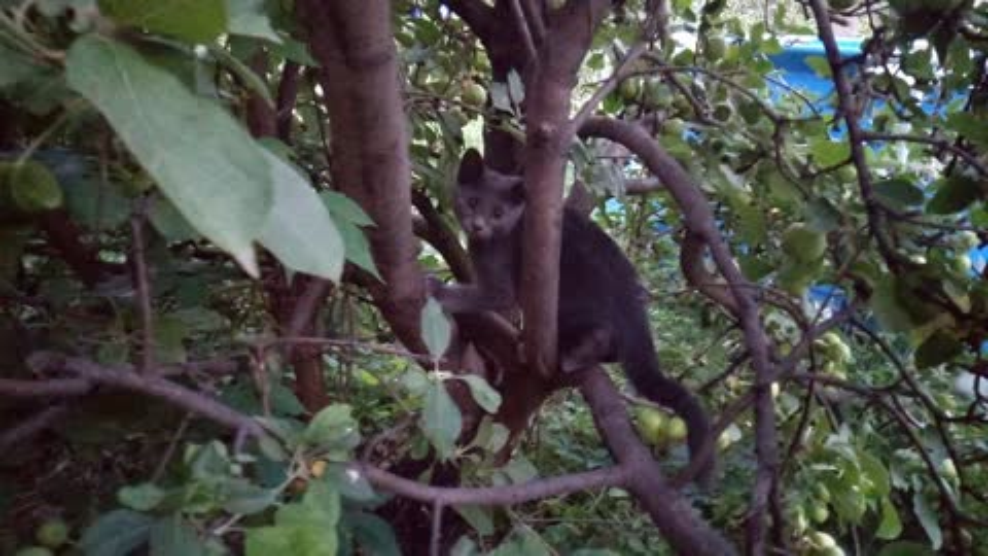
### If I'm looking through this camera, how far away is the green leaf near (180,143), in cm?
55.0 centimeters

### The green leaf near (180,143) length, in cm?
9.0 centimeters

